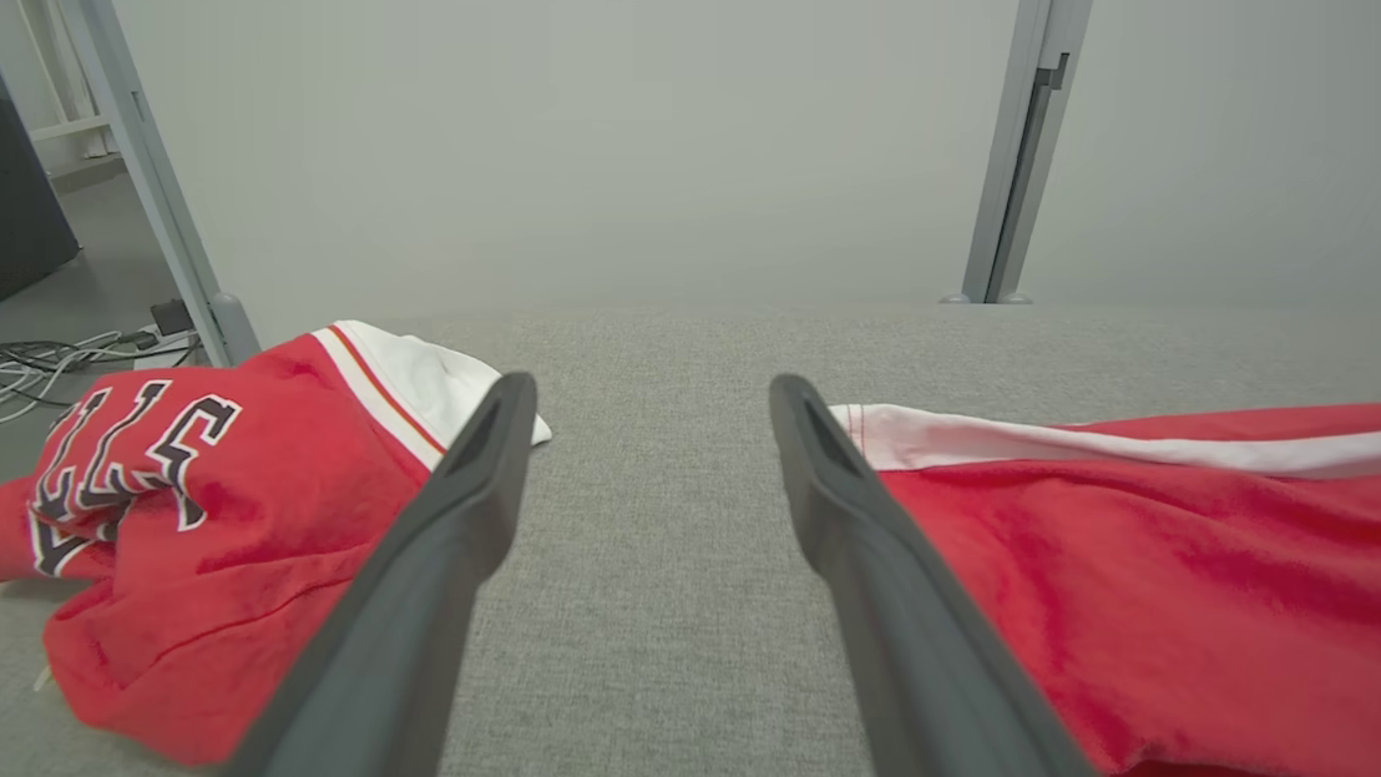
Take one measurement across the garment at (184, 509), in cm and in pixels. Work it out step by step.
Real size ≈ 15.4 cm
Opposite edges: (58, 685), (311, 333)
Size in the image = √((311 − 58)² + (685 − 333)²) = 433 px
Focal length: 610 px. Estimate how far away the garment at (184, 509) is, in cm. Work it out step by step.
Depth = focal length × real size / size in the image = 610 × 15.4 / 433 = 21.7 cm
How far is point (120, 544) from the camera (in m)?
0.198
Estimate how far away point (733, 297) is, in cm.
75.8
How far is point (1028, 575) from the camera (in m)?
0.200
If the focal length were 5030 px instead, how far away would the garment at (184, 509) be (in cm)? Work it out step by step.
Depth = focal length × real size / size in the image = 5030 × 15.4 / 433 = 178.9 cm
